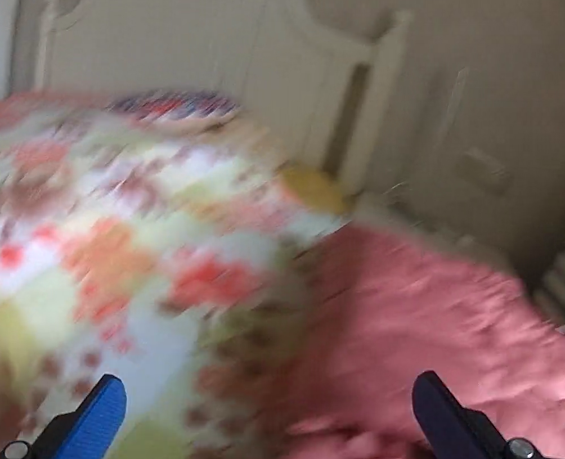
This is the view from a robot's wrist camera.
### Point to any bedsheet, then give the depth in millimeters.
x=17, y=257, 156 millimeters

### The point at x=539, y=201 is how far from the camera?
846 millimeters

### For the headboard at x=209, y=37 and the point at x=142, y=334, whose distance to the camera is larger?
the headboard at x=209, y=37

